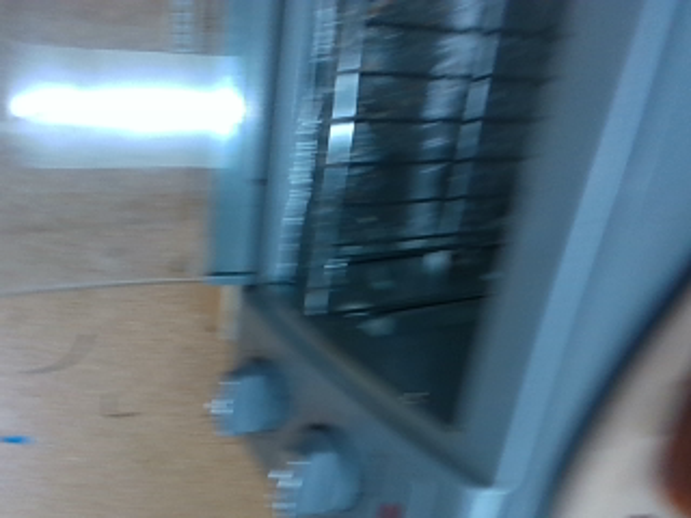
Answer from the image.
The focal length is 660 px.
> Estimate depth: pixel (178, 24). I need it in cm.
It's 34.6 centimetres away.
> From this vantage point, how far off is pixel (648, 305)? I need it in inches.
I'd estimate 8.4 inches.
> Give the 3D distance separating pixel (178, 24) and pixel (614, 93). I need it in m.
It's about 0.247 metres.
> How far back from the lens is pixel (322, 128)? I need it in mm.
That's 307 millimetres.
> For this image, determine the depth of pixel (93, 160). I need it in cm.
Its depth is about 35.4 centimetres.
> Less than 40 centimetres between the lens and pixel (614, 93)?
Yes.
